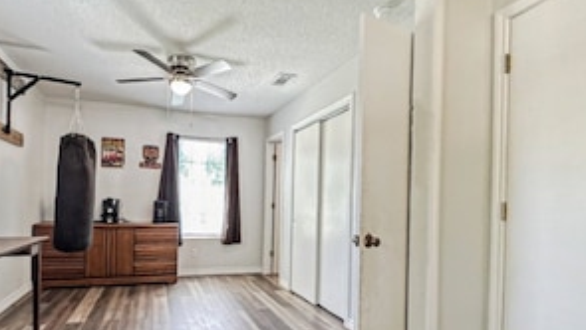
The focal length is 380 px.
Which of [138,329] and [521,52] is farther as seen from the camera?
[138,329]

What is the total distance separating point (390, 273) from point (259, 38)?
202cm

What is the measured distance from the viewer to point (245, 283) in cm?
465

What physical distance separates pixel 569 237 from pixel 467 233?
1.23 feet

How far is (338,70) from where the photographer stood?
372 cm

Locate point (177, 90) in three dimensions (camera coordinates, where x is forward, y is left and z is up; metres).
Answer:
(3.30, 1.08, 0.63)

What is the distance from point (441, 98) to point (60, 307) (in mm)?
3591

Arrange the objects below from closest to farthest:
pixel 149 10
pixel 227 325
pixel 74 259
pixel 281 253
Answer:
pixel 149 10, pixel 227 325, pixel 74 259, pixel 281 253

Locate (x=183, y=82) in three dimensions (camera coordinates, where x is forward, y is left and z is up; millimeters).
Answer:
(3240, 1003, 686)

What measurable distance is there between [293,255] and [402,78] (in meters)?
2.88

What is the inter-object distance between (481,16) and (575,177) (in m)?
0.89

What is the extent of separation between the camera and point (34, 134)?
13.3 ft

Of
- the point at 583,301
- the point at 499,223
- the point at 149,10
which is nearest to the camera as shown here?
the point at 583,301

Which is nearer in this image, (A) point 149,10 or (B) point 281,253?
(A) point 149,10

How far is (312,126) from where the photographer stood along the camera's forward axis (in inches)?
165

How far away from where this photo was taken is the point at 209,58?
132 inches

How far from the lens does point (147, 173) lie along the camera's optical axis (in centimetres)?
493

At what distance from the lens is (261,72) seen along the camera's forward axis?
377 cm

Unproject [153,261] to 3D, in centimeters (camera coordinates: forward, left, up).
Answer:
(436, 179, -122)

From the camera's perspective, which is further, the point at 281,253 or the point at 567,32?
the point at 281,253

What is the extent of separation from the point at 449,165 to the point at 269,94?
289 centimetres

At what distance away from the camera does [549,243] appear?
5.69 ft

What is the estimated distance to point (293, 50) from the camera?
326cm
